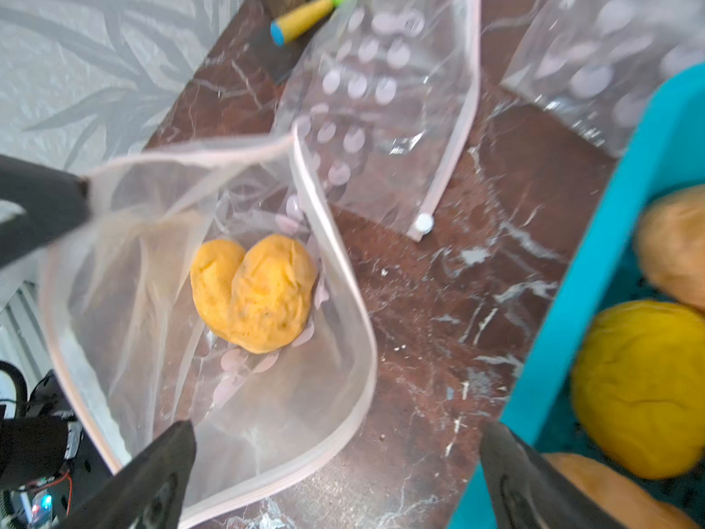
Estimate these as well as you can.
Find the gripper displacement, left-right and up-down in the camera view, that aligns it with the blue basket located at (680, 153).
Right: 0.190 meters and up: 0.064 meters

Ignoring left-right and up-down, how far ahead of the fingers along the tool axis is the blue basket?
0.113 meters

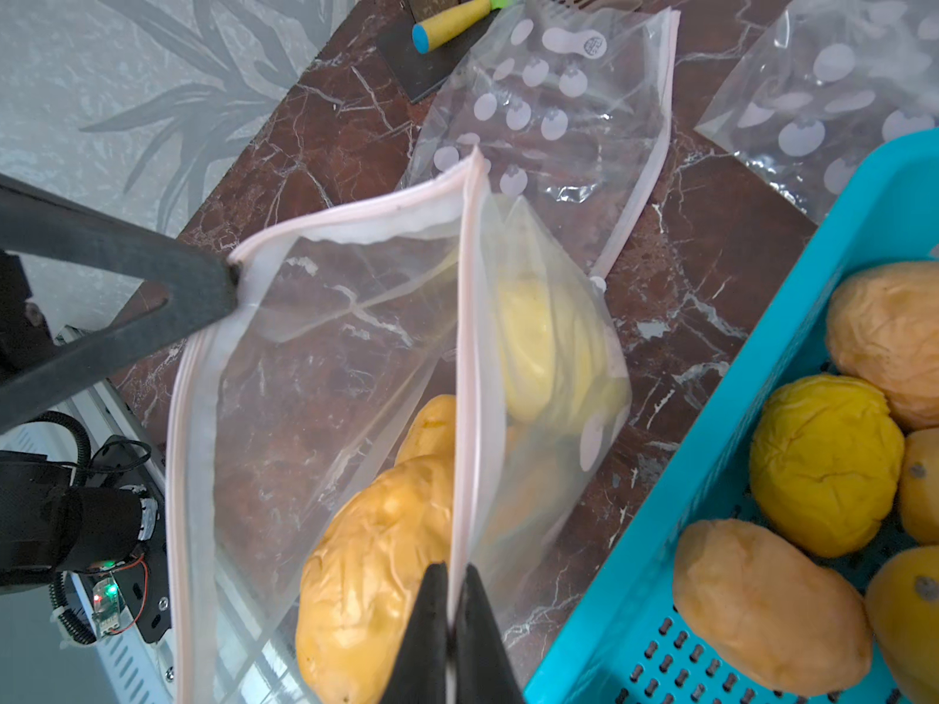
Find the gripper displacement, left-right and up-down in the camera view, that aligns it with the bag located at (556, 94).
Right: 0.099 meters and up: 0.127 meters

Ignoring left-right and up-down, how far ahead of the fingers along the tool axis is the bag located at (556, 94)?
0.372 meters

